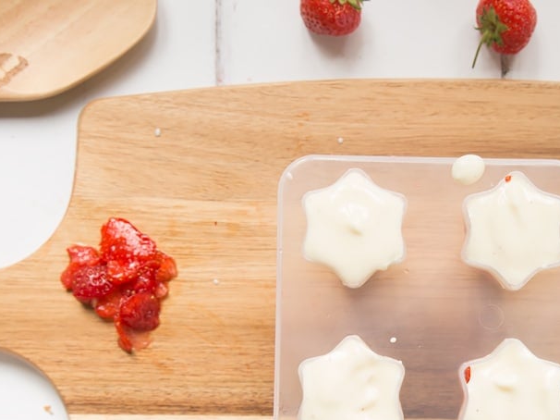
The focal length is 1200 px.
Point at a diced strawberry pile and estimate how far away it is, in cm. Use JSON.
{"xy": [121, 280], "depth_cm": 50.8}
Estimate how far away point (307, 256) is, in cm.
49.5
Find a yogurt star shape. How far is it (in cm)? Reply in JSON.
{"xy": [351, 394], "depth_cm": 49.1}
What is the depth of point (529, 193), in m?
0.496
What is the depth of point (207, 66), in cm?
52.8
